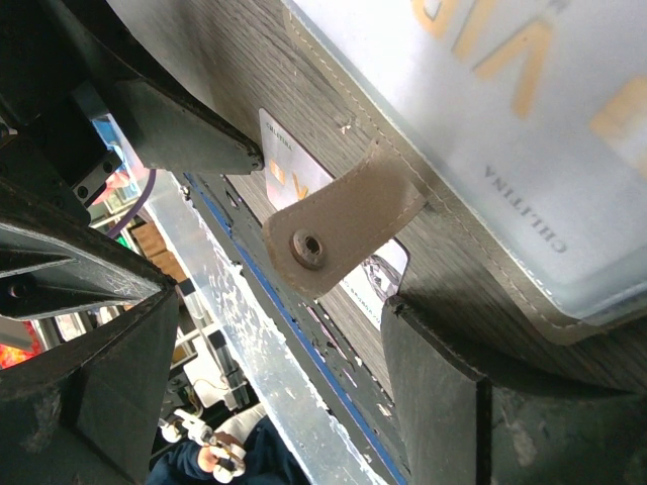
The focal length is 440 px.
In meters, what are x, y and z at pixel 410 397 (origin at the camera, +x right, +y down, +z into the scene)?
(0.023, 0.041, 0.118)

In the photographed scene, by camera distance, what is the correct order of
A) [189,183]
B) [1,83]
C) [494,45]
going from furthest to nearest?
1. [189,183]
2. [1,83]
3. [494,45]

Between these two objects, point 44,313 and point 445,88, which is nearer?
point 445,88

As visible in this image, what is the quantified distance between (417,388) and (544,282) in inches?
1.94

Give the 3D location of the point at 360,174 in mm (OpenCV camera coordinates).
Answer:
(9, -18, 117)

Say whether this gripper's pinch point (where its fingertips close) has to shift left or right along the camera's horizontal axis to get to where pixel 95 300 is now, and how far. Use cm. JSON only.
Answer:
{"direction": "left", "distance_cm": 7.1}

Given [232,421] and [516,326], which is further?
[232,421]

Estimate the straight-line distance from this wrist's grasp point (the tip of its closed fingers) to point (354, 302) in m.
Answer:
0.044

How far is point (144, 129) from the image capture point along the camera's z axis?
7.80 inches

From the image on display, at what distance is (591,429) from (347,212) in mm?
68

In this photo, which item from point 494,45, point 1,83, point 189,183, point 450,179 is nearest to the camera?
point 494,45

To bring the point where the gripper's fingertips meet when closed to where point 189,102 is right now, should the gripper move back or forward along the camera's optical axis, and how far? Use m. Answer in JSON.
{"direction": "forward", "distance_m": 0.032}

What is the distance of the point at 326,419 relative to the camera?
12.77 inches

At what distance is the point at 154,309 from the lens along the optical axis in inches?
4.77

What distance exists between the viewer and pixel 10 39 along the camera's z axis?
0.530ft

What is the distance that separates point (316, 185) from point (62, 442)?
0.370 ft

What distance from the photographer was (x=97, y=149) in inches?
8.35

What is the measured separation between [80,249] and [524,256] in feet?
0.422

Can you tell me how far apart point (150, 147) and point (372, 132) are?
13.9 centimetres

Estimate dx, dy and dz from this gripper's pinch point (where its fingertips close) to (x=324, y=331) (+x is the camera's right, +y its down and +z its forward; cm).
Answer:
(1.5, 2.8, 8.9)

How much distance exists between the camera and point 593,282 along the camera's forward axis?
68 millimetres

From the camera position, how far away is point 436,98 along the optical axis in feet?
0.251

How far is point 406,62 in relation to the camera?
0.078m

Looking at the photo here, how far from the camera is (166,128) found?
19.2cm

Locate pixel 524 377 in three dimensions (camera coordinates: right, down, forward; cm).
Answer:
(3.5, 2.3, 7.8)

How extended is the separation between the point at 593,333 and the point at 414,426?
0.174 ft
